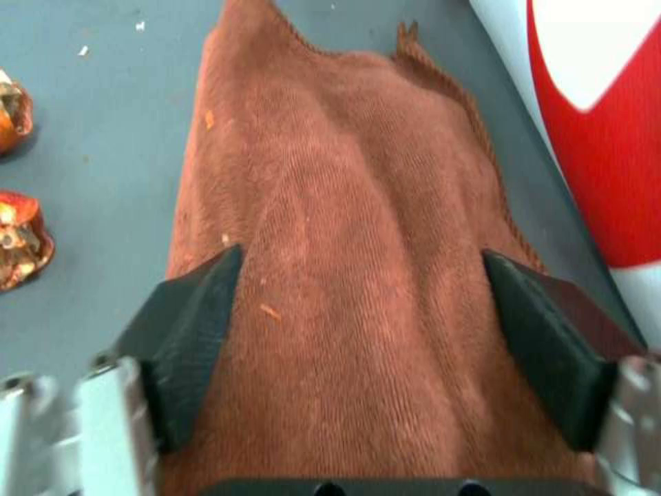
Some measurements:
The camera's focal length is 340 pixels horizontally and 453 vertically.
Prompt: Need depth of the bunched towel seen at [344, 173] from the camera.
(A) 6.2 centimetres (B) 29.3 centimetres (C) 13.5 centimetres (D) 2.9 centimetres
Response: (C) 13.5 centimetres

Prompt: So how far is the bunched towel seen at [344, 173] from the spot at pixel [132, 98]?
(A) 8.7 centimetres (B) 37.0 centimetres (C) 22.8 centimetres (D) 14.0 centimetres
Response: (D) 14.0 centimetres

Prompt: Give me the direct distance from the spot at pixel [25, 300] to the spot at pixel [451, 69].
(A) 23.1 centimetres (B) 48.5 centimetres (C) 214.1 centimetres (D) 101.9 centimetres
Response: (A) 23.1 centimetres

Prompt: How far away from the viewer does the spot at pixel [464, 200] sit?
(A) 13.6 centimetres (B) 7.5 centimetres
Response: (A) 13.6 centimetres

